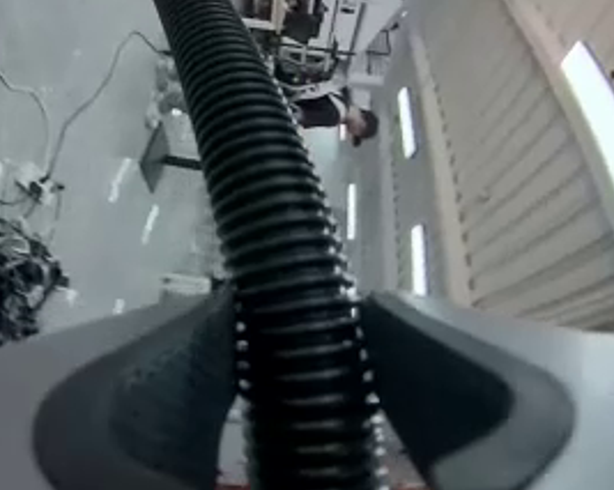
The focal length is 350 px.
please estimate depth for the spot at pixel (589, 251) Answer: Roughly 6.2 feet.
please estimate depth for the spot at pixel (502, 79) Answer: Roughly 8.8 feet.
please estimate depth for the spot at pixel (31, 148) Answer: Roughly 3.4 feet.
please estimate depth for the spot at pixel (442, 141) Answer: Roughly 12.6 feet.
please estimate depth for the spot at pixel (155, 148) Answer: Roughly 7.3 feet.
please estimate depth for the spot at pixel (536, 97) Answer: Roughly 7.5 feet.
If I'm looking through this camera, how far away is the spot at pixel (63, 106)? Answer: Roughly 3.8 feet.
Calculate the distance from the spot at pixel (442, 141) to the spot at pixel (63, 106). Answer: Roughly 12.5 feet.
